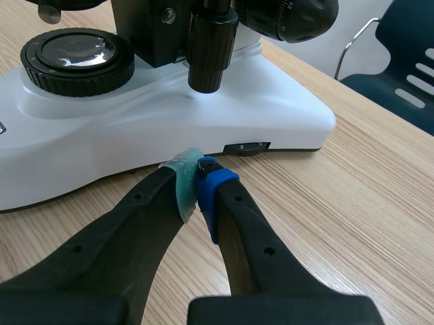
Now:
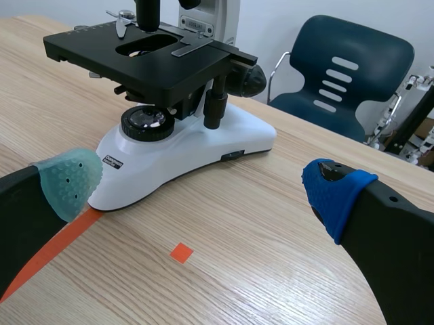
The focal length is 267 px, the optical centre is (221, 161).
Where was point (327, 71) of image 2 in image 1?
[428, 51]
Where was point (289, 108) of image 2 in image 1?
[360, 94]
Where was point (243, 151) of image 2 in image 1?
[267, 144]
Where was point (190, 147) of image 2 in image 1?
[157, 121]
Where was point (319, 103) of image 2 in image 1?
[404, 93]
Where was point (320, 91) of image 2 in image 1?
[409, 77]
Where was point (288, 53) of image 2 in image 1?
[377, 20]
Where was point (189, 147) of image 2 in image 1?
[155, 121]
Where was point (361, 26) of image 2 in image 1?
out of view
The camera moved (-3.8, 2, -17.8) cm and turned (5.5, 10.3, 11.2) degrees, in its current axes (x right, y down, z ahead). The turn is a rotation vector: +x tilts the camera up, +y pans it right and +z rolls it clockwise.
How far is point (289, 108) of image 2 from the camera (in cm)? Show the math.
Match in image 1: (360, 94)
Lens distortion: small
With the camera's turn undone = (360, 94) rotated by (-5.5, -10.3, -11.2) degrees = (290, 105)
Parallax in y = 105 − 108 = -3 px, too small to triangulate
Depth by eye ≈ 122.0 cm
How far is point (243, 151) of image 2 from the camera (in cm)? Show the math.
Match in image 1: (267, 144)
Lens distortion: small
With the camera's turn undone = (267, 144) rotated by (-5.5, -10.3, -11.2) degrees = (217, 166)
Parallax in x = 217 − 243 = -26 px
Pixels from centre = 217 − 221 = -4 px
Depth = (focal length × move right − pixels from centre × move ahead) ÷ parallax = (267 × (-3.8) − (-4) × (-17.8)) ÷ (-26) = (-1014.6 − 71.2) ÷ (-26) = -1085.8 ÷ (-26) = 41.8 cm
